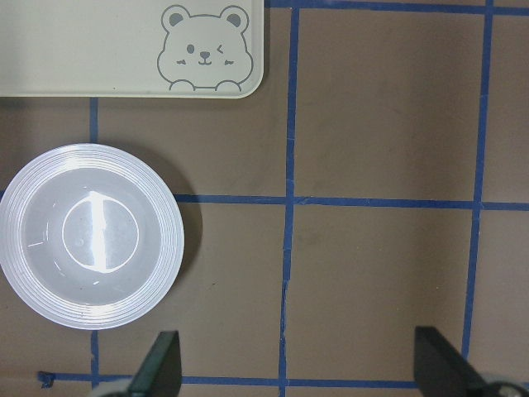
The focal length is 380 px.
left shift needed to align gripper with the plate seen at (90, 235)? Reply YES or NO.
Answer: YES
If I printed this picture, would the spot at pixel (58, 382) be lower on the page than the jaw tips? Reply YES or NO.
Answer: YES
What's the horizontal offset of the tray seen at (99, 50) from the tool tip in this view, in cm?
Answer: 21.6 centimeters left
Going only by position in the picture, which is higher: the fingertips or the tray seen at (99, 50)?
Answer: the tray seen at (99, 50)
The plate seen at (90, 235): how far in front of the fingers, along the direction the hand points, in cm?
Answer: 32.3 centimeters
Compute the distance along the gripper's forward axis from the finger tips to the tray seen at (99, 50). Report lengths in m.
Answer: 0.330 meters
